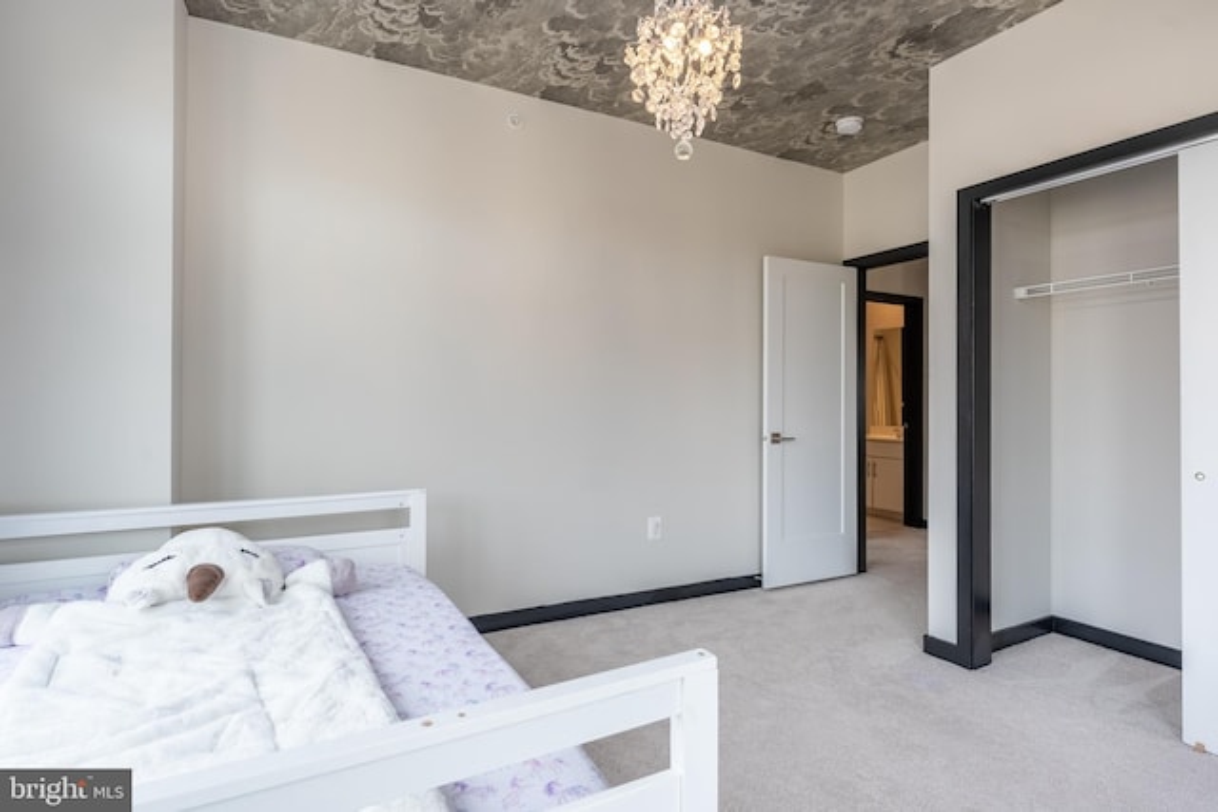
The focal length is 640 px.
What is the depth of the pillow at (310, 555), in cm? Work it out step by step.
Edges: (269, 549), (357, 576)
True span ≈ 29.5 cm
Span in pixels = sqrt((357 - 269)^2 + (576 - 549)^2) = 92 px
Depth = focal length * true span / span in pixels = 640 * 29.5 / 92 = 205.2 cm
